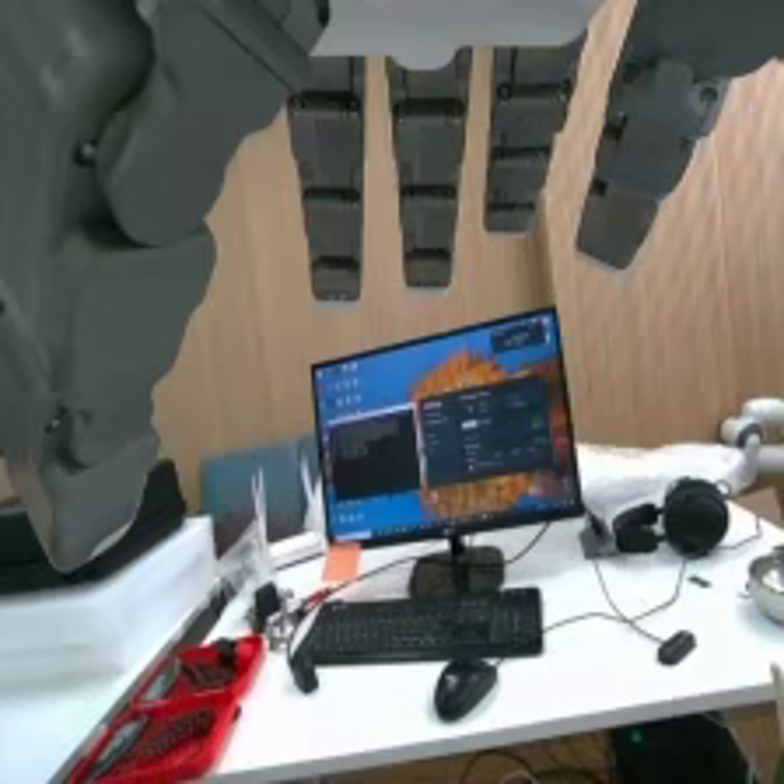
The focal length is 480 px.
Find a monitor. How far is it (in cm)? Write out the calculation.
Position in the image: (460, 435)
Opposite edges: (325, 455), (567, 424)
Span in pixels = √((567 - 325)² + (455 - 424)²) = 244 px
True span ≈ 52.4 cm
Depth = focal length × true span / span in pixels = 480 × 52.4 / 244 = 103.1 cm
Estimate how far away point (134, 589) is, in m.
1.03
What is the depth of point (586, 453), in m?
1.06
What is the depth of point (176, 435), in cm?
286.2
